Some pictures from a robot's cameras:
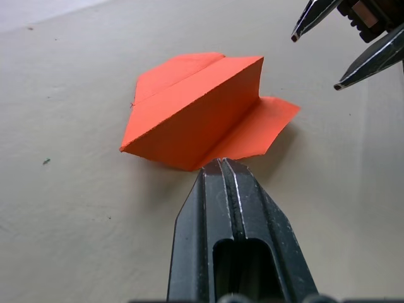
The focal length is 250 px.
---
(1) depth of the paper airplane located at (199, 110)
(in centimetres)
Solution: roughly 13.7 centimeters
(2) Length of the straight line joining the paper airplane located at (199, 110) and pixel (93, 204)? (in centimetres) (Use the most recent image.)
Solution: roughly 7.2 centimeters
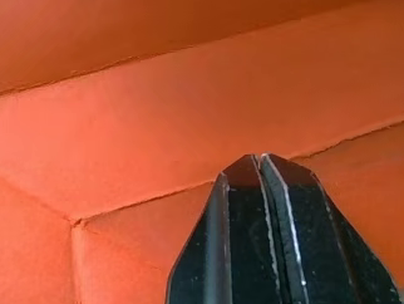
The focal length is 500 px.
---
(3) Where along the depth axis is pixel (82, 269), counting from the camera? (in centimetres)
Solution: roughly 9.5 centimeters
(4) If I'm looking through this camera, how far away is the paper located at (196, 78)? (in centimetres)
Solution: roughly 12.2 centimeters
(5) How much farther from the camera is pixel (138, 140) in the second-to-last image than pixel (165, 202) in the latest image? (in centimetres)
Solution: 2.0 centimeters
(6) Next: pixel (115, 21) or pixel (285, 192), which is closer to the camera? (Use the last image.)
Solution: pixel (285, 192)
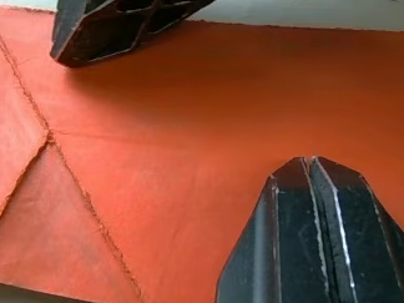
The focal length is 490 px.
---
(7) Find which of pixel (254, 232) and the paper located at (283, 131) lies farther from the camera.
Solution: the paper located at (283, 131)
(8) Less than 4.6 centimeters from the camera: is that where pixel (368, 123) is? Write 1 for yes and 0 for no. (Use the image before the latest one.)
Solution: 0
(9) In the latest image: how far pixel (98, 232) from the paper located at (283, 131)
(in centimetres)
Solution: roughly 4.2 centimeters
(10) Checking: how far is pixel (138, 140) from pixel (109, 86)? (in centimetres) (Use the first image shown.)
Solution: roughly 7.3 centimeters
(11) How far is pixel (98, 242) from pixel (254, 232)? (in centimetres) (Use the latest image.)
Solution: roughly 3.6 centimeters
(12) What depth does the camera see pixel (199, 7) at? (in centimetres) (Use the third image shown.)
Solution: roughly 11.7 centimeters
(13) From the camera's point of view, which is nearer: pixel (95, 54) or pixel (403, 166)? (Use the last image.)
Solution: pixel (403, 166)
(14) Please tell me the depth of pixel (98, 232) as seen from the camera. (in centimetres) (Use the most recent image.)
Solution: roughly 9.7 centimeters
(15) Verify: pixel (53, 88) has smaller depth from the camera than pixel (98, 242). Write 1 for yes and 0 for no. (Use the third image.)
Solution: 0
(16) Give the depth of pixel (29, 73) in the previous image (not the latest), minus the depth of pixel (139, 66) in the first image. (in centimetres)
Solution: -7.2 centimeters
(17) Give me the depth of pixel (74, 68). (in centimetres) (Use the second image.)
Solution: roughly 12.5 centimeters
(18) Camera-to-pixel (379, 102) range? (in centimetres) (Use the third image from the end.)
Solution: roughly 26.4 centimeters
